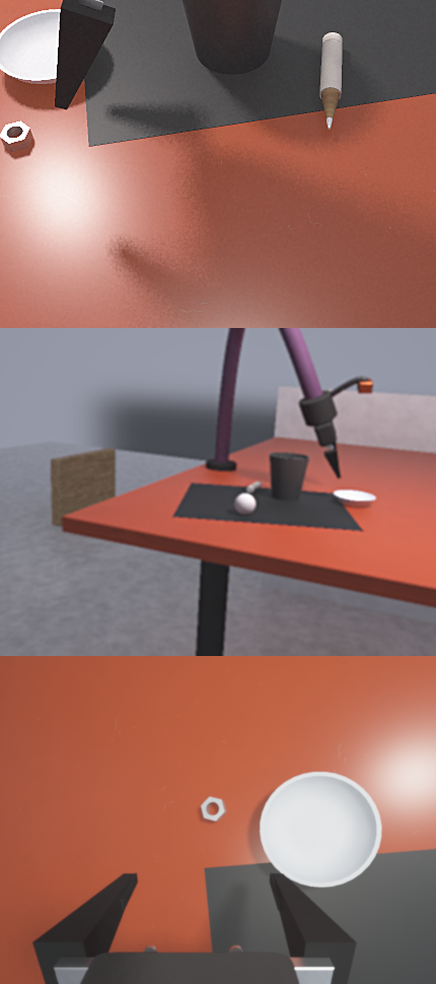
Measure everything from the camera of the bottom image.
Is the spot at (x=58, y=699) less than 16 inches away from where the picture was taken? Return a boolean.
true
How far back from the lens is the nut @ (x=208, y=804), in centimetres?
The nut @ (x=208, y=804) sits about 24.5 centimetres away.
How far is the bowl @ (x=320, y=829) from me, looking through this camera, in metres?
0.224 metres, roughly.
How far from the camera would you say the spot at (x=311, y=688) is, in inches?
The depth is 9.3 inches.
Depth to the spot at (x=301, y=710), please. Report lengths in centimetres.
23.7 centimetres, roughly.
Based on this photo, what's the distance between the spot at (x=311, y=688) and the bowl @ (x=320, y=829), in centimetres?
About 12.1 centimetres, straight-line.
